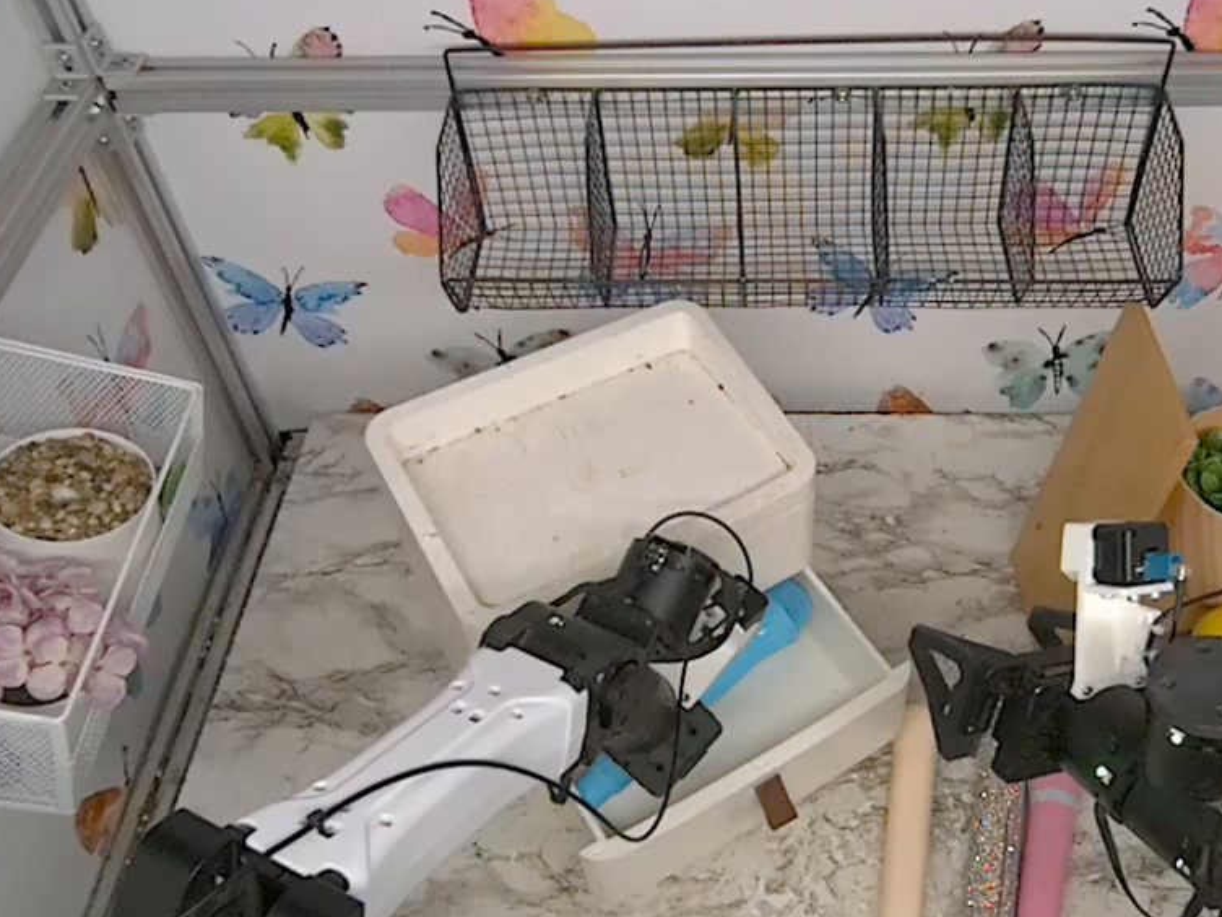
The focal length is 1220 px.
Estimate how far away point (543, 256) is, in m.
1.01
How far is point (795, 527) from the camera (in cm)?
87.8
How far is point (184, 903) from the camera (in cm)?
45.7
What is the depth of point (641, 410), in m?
0.92
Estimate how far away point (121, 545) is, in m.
0.70
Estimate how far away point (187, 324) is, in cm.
110.6
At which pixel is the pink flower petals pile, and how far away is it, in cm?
(5, 630), 63.7 cm
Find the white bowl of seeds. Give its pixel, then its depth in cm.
(52, 490), 73.5 cm
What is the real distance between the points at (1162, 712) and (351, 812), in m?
0.35
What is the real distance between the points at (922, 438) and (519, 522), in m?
0.52
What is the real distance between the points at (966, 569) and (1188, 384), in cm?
32.0
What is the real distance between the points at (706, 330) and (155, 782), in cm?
61.5
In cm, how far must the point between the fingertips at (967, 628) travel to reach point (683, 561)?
17.3
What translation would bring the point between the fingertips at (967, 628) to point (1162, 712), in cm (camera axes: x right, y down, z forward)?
5.6, 2.6, -19.5
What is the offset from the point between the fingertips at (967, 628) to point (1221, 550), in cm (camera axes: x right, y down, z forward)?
22.3, -4.8, 20.2
